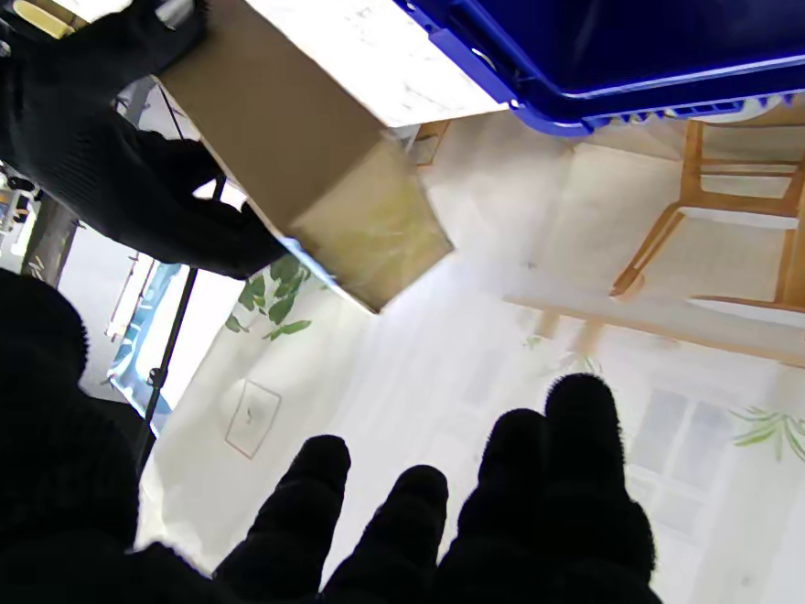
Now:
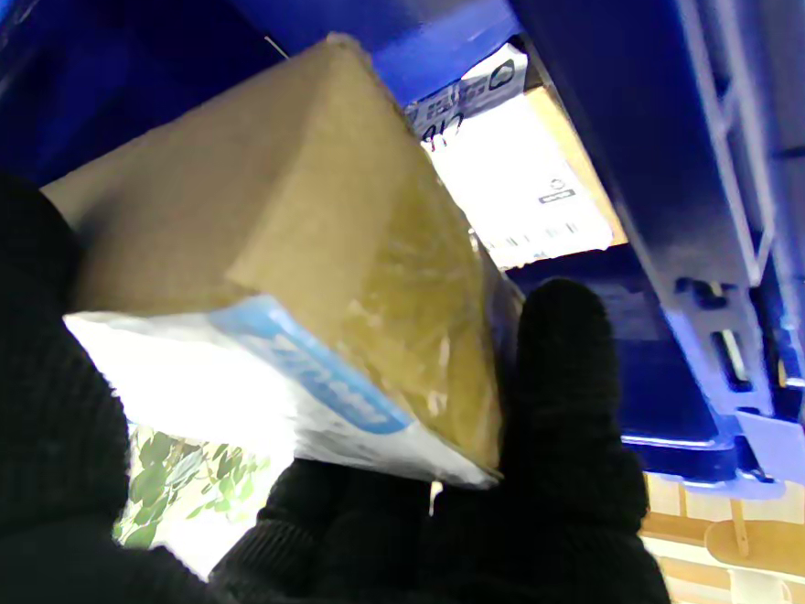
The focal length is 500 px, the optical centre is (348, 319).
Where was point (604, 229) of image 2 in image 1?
out of view
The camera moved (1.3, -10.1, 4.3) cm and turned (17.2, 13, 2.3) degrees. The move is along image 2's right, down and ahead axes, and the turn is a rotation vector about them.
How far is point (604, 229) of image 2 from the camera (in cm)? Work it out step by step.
In image 1: out of view, so can't triangulate
Depth by eye ≈ 23.9 cm
